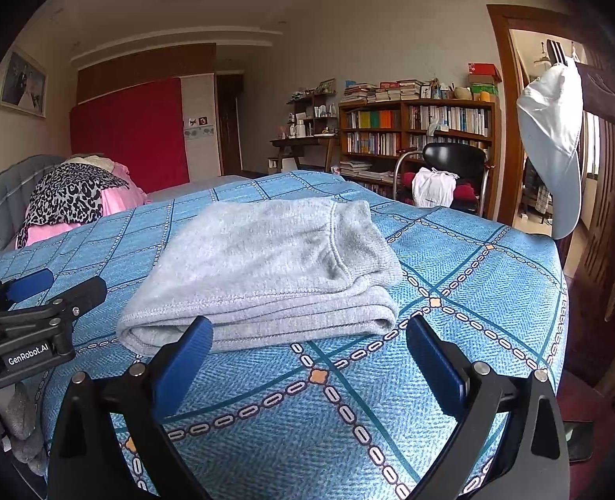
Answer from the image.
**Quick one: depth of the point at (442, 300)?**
199 mm

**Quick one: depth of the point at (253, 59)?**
3722 mm

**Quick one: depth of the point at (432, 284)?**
218 mm

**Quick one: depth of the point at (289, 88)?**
3201 mm

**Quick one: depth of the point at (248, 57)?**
3605 mm

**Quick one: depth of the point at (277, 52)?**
3171 mm

